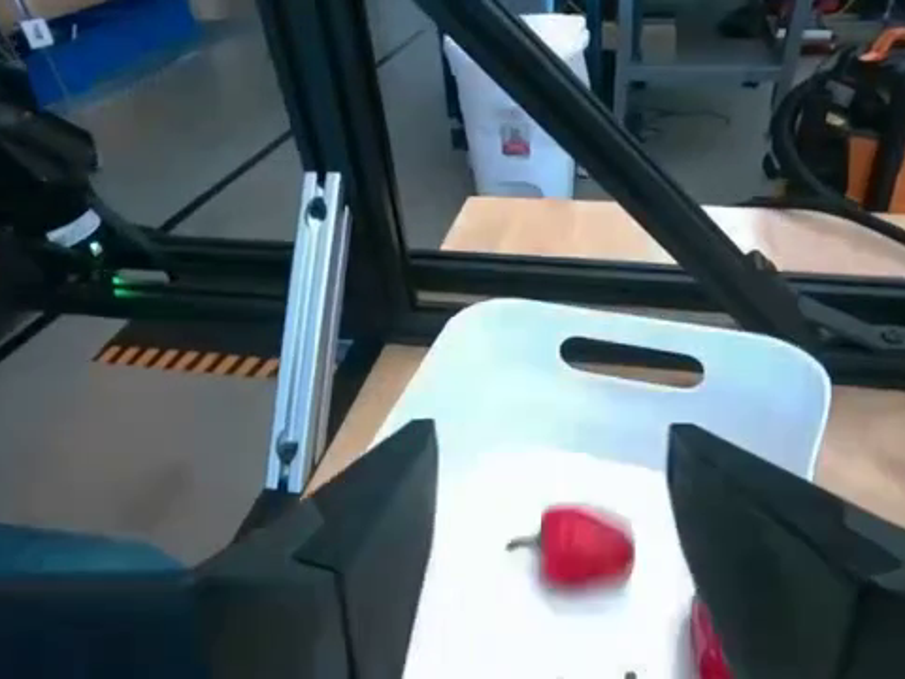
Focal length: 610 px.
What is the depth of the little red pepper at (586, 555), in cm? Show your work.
True size ≈ 3.6 cm
Edge pixels: (542, 516), (615, 582)
Size in the image = √((615 − 542)² + (582 − 516)²) = 98 px
Distance from the camera = focal length × true size ÷ size in the image = 610 × 3.6 ÷ 98 = 22.4 cm
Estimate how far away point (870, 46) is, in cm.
160.3
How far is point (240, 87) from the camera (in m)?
3.074
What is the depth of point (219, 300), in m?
0.409
